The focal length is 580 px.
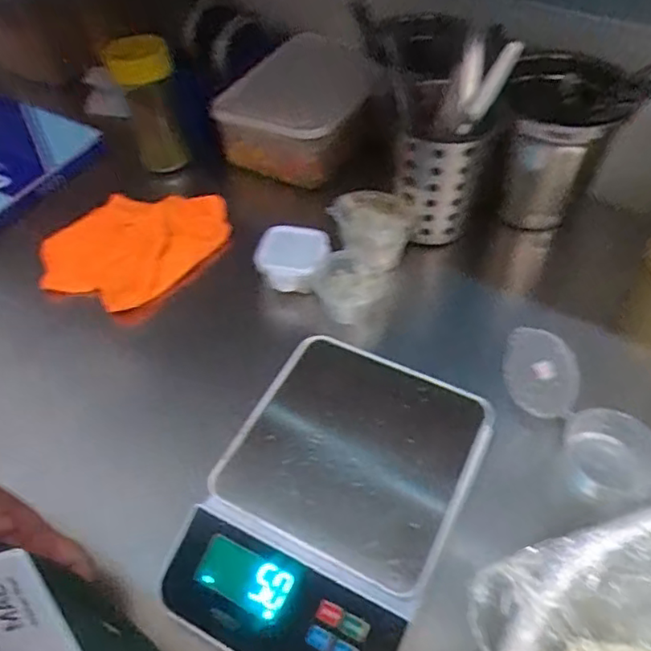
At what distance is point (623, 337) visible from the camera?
1.937ft

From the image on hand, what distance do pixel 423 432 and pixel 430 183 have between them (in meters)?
0.248

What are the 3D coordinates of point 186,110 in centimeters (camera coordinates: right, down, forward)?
(-15.7, -24.3, 65.3)

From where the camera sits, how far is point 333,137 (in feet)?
1.993

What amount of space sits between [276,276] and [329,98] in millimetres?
415

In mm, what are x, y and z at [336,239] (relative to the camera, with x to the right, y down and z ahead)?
(10, -81, 545)

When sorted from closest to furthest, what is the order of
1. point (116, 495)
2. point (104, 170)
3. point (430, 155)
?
point (430, 155)
point (104, 170)
point (116, 495)

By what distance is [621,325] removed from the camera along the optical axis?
0.589 metres

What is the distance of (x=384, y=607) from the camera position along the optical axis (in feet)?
1.131

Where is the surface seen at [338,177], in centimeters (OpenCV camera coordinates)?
(1.5, -16.7, 65.1)

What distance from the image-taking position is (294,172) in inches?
25.75

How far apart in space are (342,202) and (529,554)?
1.219 feet

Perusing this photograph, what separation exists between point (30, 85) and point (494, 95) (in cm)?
64.5

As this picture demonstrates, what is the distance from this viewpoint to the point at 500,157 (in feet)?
1.727

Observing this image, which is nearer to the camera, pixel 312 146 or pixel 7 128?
pixel 312 146

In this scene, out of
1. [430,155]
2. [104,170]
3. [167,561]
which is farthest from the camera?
[104,170]

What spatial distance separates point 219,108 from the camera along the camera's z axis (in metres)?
0.651

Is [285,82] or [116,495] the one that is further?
[116,495]

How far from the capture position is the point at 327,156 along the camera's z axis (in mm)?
627

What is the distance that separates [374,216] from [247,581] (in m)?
0.339

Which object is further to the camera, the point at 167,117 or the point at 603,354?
the point at 167,117

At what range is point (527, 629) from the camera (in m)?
0.254

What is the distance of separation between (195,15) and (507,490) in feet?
1.931
